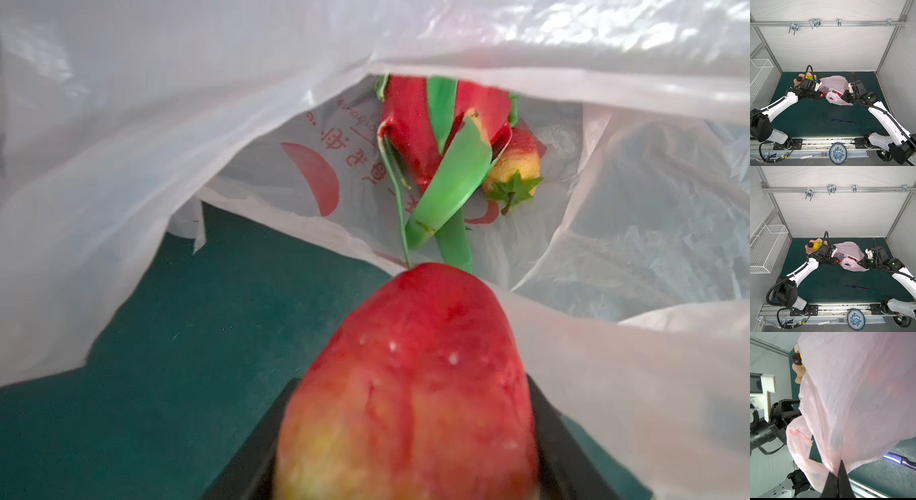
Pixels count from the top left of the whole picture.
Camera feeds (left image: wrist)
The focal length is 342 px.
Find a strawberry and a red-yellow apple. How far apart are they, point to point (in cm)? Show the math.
Strawberry: pixel (516, 161), depth: about 25.1 cm
Red-yellow apple: pixel (409, 361), depth: about 7.4 cm
Gap in the image plane: about 10.5 cm
Depth gap = 25.1 - 7.4 = 17.7 cm
Straight-line distance = sqrt(gap in the image plane^2 + depth gap^2) = sqrt(10.5^2 + 17.7^2) = 20.6 cm
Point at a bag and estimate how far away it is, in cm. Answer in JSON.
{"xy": [605, 16], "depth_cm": 6.1}
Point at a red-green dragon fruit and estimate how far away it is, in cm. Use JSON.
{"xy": [415, 124], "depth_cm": 21.2}
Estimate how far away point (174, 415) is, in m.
0.204
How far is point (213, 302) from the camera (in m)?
0.220
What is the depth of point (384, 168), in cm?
26.3
